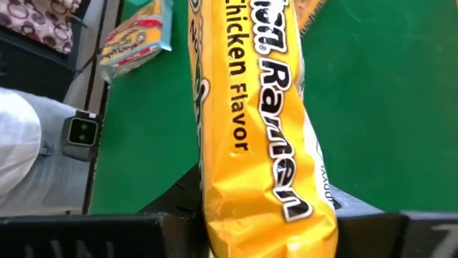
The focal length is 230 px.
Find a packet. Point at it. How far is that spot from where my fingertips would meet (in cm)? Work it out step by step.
Where the fingertips would meet: pixel (250, 169), depth ≈ 10.9 cm
Packet: pixel (139, 39), depth ≈ 33.3 cm
Forward = object depth - fingertip depth = 33.3 - 10.9 = 22.4 cm
Right of the fingertips ≈ -13.8 cm
Down from the fingertips ≈ -14.8 cm
Straight-line distance = sqrt(forward^2 + right^2 + down^2) = sqrt(22.4^2 + (-13.8)^2 + (-14.8)^2) = 30.2 cm
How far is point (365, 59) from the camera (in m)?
0.226
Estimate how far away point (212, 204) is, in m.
0.058
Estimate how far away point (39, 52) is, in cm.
208.5
